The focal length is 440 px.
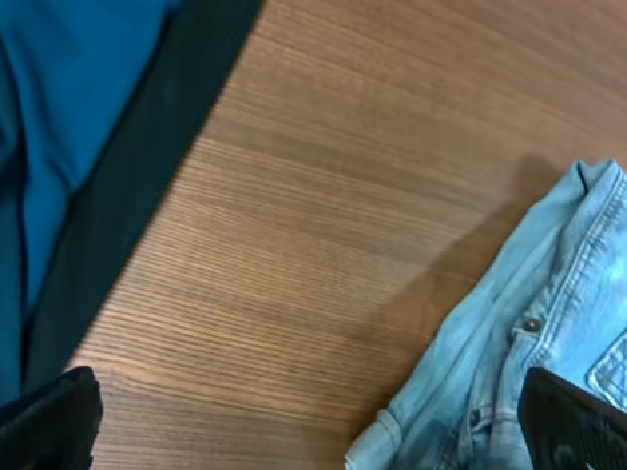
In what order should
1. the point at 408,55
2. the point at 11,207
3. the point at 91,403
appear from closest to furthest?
the point at 91,403 < the point at 11,207 < the point at 408,55

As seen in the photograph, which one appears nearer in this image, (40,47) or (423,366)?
(40,47)

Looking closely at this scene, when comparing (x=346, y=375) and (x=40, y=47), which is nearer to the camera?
(x=40, y=47)

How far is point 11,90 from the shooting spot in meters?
0.186

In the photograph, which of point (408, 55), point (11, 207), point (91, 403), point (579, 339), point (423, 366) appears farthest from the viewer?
point (408, 55)

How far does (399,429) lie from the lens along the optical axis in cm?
23.5

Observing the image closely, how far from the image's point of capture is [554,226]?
0.882ft

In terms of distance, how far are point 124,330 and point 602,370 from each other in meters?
0.248

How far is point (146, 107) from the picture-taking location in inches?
8.61

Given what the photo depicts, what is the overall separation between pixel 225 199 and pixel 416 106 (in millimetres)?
140

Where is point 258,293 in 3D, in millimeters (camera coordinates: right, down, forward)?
(-30, 31, 235)

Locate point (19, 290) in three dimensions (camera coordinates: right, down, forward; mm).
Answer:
(-127, 24, 186)

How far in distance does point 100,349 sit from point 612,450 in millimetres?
205

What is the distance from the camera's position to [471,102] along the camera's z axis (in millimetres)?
298

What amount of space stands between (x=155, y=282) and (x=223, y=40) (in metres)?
0.136

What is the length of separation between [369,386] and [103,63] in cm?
22.2

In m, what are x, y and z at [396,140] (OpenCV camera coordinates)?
(0.052, -0.060, 0.275)

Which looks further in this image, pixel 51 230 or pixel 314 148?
pixel 314 148

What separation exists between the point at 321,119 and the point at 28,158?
15.2 centimetres

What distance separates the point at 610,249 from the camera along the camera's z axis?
0.237 m

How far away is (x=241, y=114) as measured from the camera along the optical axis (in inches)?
9.60

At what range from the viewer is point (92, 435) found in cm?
9.2

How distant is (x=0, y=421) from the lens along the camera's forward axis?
0.223ft
